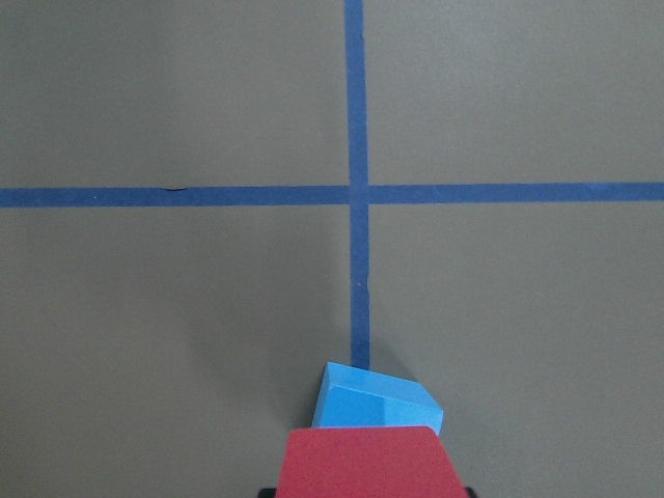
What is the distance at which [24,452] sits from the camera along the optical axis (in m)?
0.250

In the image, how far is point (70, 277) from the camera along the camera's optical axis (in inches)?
9.89

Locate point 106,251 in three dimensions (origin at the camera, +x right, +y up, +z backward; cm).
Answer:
(-11.8, 0.0, -25.2)

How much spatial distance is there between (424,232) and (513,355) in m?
0.079

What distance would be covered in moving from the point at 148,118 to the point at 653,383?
30.1cm

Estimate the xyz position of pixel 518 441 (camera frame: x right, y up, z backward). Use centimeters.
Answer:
(9.8, -10.0, -25.3)

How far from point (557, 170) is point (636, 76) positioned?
0.067 m

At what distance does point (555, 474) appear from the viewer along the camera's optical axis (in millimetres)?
253

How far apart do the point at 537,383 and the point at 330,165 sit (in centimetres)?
15.9

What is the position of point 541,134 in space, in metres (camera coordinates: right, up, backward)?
(0.111, 0.062, -0.255)

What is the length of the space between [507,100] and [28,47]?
0.255 metres

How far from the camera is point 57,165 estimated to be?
0.826 feet

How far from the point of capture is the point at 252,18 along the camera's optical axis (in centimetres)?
25.4

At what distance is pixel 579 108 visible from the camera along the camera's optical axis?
0.256 meters

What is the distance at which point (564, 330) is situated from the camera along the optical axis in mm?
254

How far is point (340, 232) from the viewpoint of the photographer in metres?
0.253

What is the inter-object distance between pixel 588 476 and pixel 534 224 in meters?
0.136

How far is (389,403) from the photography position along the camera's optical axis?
204 mm
